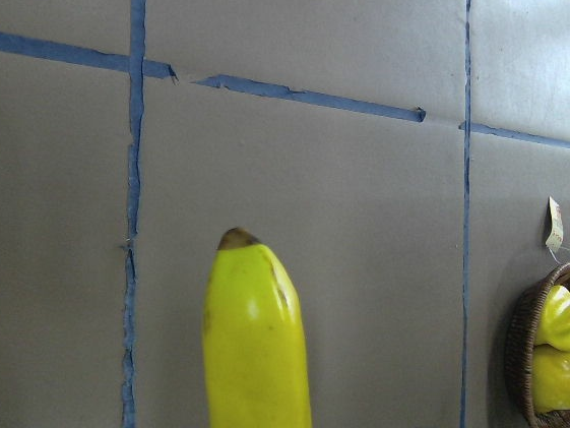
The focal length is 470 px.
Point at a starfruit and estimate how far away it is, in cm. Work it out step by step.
Pixel: (553, 330)
Edges: (552, 287), (552, 345)
Span in pixels = 345 - 287 = 58 px
Physical span ≈ 7.1 cm
Depth = focal length * physical span / span in pixels = 470 * 7.1 / 58 = 57.5 cm
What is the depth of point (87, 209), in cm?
26.8
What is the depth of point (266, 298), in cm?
16.3
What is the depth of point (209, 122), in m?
0.318
